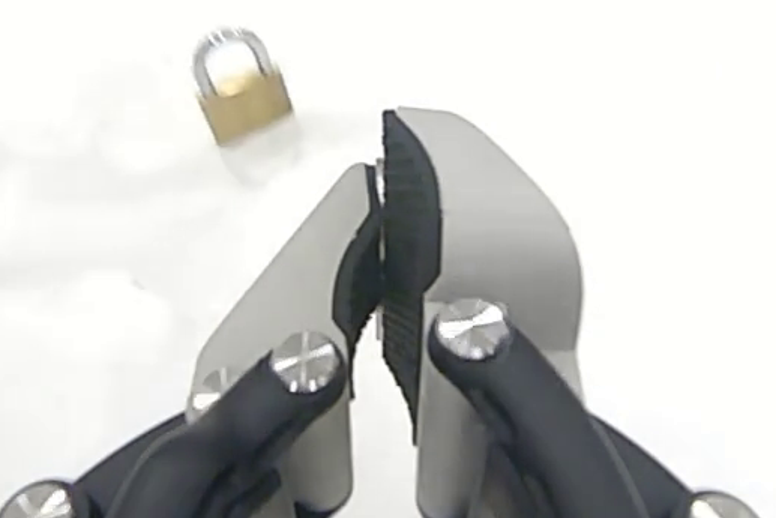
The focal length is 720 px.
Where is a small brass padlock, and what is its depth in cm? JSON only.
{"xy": [243, 98], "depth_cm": 37.0}
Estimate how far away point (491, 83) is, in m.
0.383
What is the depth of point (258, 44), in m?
0.363
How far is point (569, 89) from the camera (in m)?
0.370
